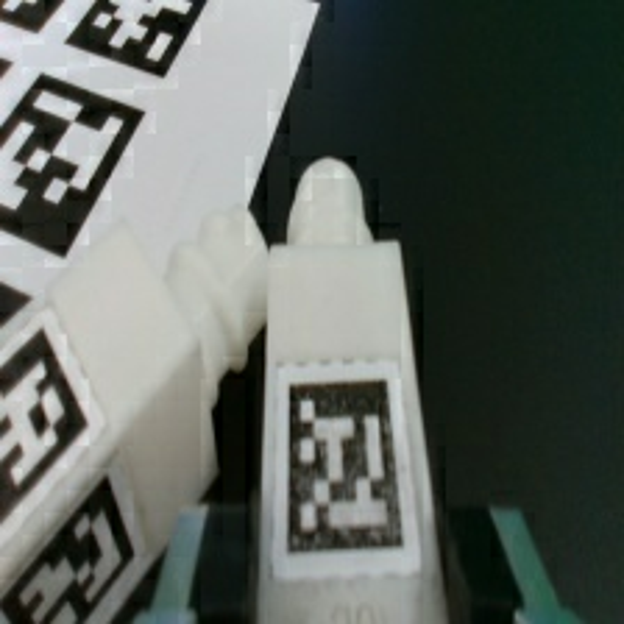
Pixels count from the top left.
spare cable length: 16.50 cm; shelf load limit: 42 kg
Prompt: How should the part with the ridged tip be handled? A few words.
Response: Grip its flat sides gently.

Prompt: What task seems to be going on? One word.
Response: Insertion

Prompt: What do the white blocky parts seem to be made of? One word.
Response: Plastic

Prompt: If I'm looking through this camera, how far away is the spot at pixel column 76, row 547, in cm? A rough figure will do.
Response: Approx. 8 centimeters.

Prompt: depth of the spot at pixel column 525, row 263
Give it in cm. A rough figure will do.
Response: Approx. 15 centimeters.

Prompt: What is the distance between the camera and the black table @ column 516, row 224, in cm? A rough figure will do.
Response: Approx. 15 centimeters.

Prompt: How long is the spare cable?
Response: The spare cable is 16.50 cm long.

